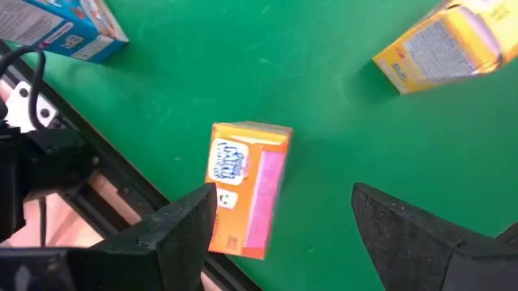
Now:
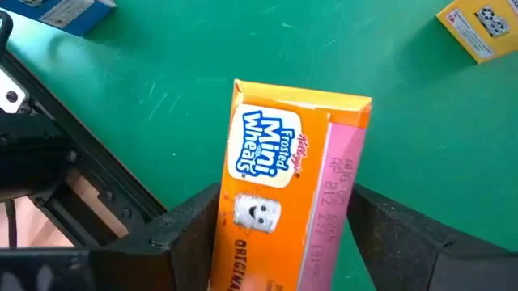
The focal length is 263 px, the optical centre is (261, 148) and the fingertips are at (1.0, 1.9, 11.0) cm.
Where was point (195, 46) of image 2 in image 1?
[192, 74]
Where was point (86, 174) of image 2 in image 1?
[107, 174]
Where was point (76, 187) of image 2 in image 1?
[95, 185]
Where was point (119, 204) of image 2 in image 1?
[134, 198]
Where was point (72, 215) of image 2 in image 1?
[93, 207]
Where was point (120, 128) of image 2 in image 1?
[132, 137]
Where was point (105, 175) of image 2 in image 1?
[122, 176]
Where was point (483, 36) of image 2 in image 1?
[398, 79]
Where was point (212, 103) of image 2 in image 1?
[206, 119]
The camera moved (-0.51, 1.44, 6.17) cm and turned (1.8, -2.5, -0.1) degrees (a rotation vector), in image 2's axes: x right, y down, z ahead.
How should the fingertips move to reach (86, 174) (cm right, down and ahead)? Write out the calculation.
In image 1: (107, 174)
Lens distortion: small
Corrected for the turn = (107, 174) rotated by (-1.8, 2.5, 0.1) degrees = (121, 181)
Disparity in x = 121 - 86 = 35 px
Pixels from centre = 121 - 261 = -140 px
Depth = (focal length × move right - pixels from centre × move ahead) / disparity = (263 × (-0.51) - (-140) × 6.17) / 35 = (-134.13 - (-863.8)) / 35 = 729.67 / 35 = 20.8 cm
Right of the camera ≈ -14.0 cm
Down from the camera ≈ 2.1 cm
Offset = (right, down, depth) - fingertips = (-14.0, 2.1, 20.8) - (1.0, 1.9, 11.0) = (-15.0, 0.2, 9.8) cm
Would the fingertips close on that exact spot? no
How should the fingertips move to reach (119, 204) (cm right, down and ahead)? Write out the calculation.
In image 1: (134, 198)
Lens distortion: small
Corrected for the turn = (134, 198) rotated by (-1.8, 2.5, 0.1) degrees = (147, 205)
Disparity in x = 147 - 119 = 28 px
Pixels from centre = 147 - 261 = -114 px
Depth = (focal length × move right - pixels from centre × move ahead) / disparity = (263 × (-0.51) - (-114) × 6.17) / 28 = (-134.13 - (-703.38)) / 28 = 569.25 / 28 = 20.3 cm
Right of the camera ≈ -11.1 cm
Down from the camera ≈ 4.4 cm
Offset = (right, down, depth) - fingertips = (-11.1, 4.4, 20.3) - (1.0, 1.9, 11.0) = (-12.1, 2.5, 9.3) cm
Would the fingertips close on that exact spot? no
